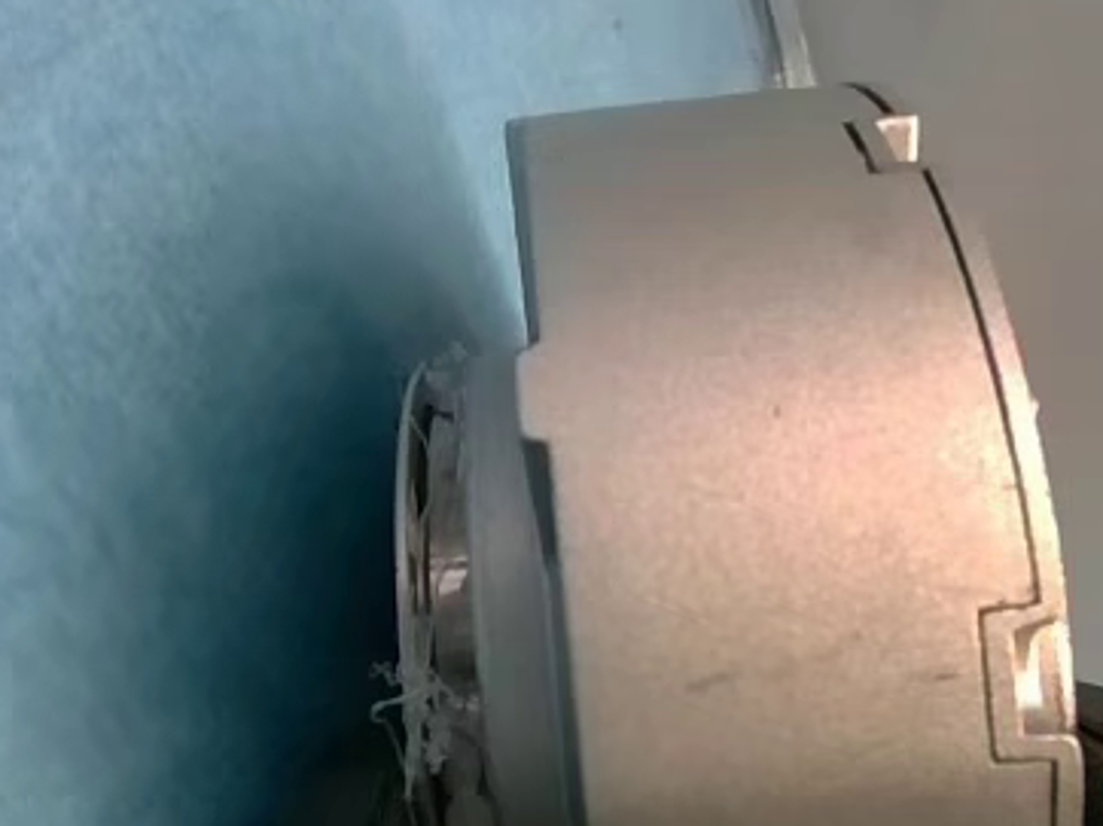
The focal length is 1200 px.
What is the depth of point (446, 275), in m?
0.145
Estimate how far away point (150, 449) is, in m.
0.089
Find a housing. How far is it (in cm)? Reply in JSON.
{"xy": [766, 647], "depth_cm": 6.9}
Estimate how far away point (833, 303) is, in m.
0.077
